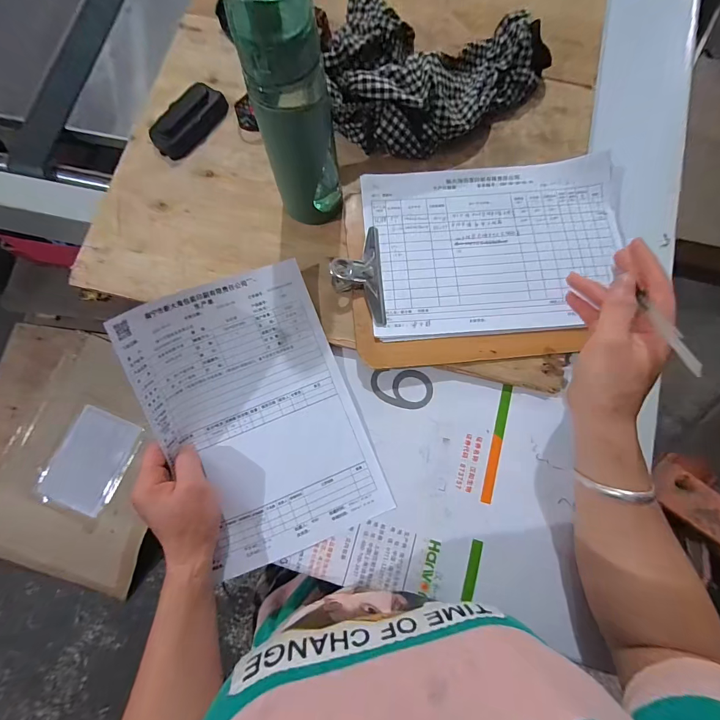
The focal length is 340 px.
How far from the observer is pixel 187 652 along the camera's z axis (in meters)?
0.30

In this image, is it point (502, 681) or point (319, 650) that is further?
point (319, 650)

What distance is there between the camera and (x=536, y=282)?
0.39m

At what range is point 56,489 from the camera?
116.4 centimetres

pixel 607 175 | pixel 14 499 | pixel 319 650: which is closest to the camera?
pixel 319 650

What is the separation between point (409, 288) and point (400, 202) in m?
0.11

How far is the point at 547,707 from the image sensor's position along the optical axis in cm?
16.4

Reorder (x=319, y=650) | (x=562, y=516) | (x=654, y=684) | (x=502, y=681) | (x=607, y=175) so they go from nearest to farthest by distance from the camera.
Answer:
(x=502, y=681) → (x=319, y=650) → (x=654, y=684) → (x=562, y=516) → (x=607, y=175)

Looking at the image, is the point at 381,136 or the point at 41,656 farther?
the point at 41,656

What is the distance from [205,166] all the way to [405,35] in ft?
0.95

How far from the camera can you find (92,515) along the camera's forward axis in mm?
1152

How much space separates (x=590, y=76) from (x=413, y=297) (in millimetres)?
404

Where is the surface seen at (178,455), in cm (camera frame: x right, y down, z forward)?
(-18.3, 9.6, 34.5)

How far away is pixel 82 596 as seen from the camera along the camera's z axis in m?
1.22

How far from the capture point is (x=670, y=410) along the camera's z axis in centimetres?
123.8

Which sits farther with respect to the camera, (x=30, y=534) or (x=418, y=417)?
(x=30, y=534)

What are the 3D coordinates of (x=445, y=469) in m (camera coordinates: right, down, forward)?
(0.092, 0.116, 0.366)

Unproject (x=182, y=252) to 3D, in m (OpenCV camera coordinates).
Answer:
(-0.215, -0.131, 0.416)

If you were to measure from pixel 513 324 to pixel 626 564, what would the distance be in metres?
0.23

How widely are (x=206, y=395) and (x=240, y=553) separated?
16.8 centimetres

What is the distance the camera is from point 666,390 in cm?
125.6

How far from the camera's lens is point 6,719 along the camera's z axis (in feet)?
3.75

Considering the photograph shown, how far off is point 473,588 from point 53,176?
747mm
